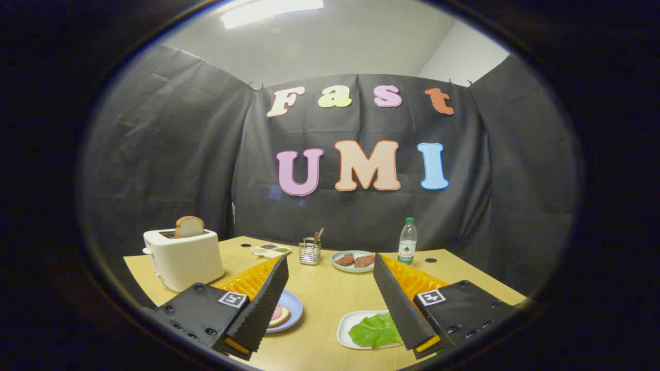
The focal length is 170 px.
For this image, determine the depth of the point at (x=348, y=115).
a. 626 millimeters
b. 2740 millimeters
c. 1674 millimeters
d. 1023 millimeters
d
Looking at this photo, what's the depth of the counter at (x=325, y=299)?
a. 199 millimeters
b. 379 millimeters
b
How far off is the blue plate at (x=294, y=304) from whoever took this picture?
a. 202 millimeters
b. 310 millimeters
b
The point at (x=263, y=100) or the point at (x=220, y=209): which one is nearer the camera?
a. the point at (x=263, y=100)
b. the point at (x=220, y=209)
b
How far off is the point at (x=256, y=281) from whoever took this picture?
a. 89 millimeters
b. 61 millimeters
a
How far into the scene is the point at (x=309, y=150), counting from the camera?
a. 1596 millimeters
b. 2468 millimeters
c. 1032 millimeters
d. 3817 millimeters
c
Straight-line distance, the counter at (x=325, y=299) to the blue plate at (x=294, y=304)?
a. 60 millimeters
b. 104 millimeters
b
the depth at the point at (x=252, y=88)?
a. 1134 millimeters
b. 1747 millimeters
a
